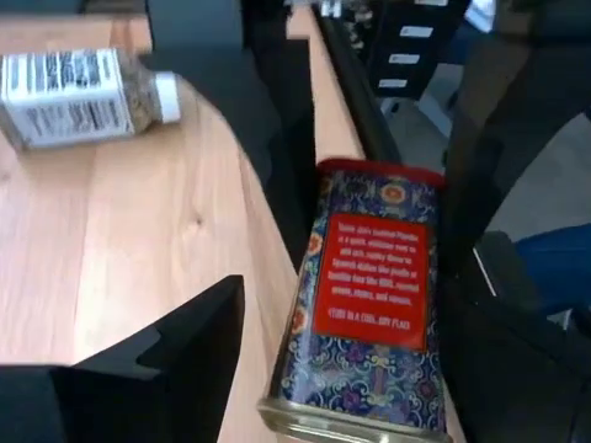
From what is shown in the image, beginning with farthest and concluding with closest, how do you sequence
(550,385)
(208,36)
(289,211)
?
(289,211) → (208,36) → (550,385)

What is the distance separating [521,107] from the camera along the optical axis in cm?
8.7

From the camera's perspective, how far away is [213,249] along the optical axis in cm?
23.9

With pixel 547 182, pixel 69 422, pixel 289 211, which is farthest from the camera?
pixel 547 182

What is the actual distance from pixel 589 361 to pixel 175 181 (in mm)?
242

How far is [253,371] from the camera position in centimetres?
20.4

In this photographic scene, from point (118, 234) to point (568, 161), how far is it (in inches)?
82.01

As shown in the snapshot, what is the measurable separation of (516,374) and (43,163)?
27.9 cm

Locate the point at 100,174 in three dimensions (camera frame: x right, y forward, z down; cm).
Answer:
(-12.6, 25.6, -3.1)

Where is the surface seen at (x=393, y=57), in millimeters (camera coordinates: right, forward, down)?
(142, 580, -239)

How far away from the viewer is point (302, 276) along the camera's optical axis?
11.6 centimetres

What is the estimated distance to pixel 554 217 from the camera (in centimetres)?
158.6

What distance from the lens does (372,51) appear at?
56.6 cm

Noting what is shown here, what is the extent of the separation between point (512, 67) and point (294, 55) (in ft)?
0.192

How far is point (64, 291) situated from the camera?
0.691 ft

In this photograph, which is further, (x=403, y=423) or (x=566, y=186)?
(x=566, y=186)

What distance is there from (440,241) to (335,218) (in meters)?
0.032

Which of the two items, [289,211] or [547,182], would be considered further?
[547,182]

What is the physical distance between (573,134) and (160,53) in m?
2.327

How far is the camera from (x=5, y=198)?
0.235m

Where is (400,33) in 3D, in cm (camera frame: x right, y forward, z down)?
(14.4, 54.8, -25.8)

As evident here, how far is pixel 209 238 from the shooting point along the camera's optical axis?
24.3 cm

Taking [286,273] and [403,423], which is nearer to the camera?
[403,423]
